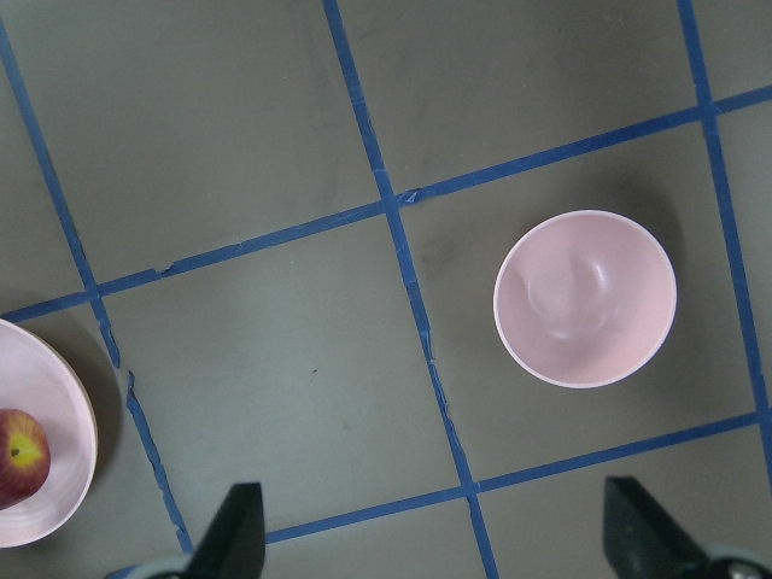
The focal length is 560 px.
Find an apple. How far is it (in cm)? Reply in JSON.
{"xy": [25, 455], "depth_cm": 41.9}
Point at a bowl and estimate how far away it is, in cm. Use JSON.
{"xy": [585, 284], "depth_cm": 41.4}
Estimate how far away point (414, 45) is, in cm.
39.5
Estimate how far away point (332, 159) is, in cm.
41.1
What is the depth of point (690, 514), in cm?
44.8
